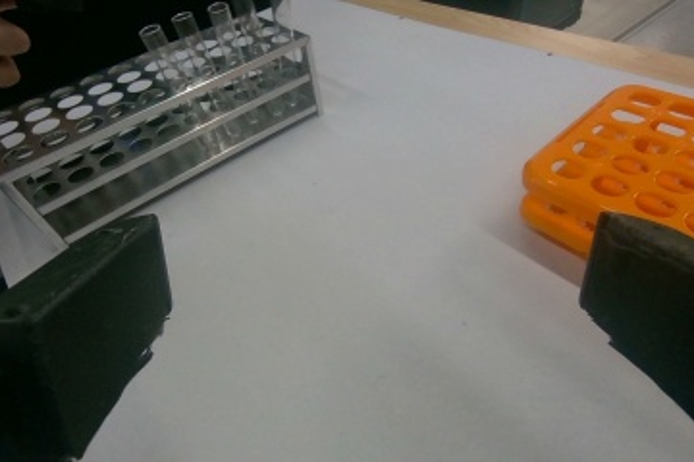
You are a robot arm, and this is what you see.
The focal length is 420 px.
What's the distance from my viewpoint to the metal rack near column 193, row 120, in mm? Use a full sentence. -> The range from the camera to the metal rack near column 193, row 120 is 330 mm.
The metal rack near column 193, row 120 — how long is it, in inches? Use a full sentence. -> In real life, the metal rack near column 193, row 120 is about 9.4 in long.
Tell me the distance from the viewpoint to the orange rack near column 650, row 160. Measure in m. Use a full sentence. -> From the viewpoint of this photo, the orange rack near column 650, row 160 is 0.224 m away.
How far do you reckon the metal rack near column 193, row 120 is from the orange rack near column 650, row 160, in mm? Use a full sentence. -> Between the metal rack near column 193, row 120 and the orange rack near column 650, row 160, the distance is 307 mm.
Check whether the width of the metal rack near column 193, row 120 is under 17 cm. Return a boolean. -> true
